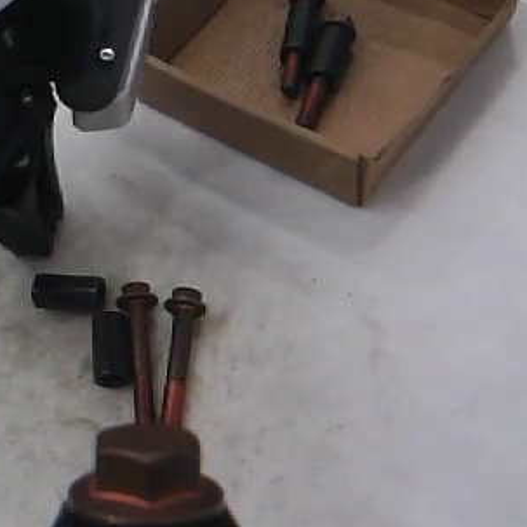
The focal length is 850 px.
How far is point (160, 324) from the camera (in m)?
0.420
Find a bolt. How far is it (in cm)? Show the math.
Pixel: (185, 305)
Edges: (183, 416), (185, 288)
Size in the image = sqrt((185 - 183)^2 + (416 - 288)^2) = 128 px
Actual size ≈ 6.2 cm
Depth = focal length * actual size / size in the image = 850 * 6.2 / 128 = 41.2 cm
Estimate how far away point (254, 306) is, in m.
0.417
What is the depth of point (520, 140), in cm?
43.6
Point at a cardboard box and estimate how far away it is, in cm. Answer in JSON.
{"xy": [428, 6], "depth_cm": 48.5}
